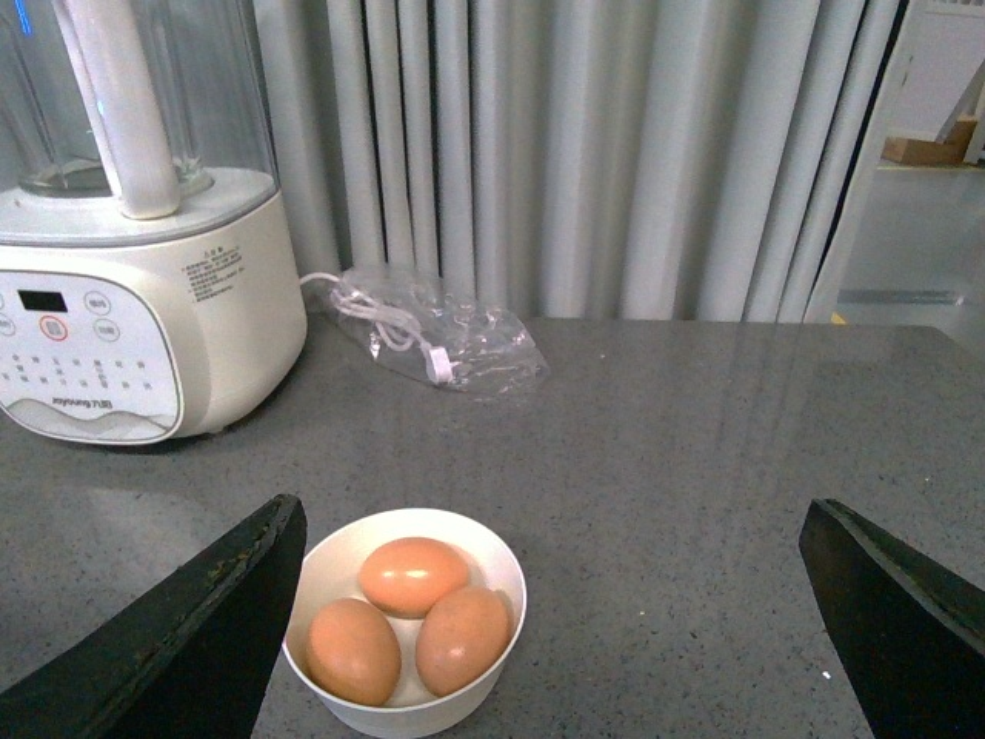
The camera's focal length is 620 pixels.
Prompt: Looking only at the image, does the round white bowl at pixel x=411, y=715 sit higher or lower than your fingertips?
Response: Lower

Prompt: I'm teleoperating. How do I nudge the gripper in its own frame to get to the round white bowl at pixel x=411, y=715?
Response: 4.3 cm to the left / 18.2 cm down / 7.5 cm forward

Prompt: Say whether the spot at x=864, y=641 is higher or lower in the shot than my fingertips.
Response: Lower

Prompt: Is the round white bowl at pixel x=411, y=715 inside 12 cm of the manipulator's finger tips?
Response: No

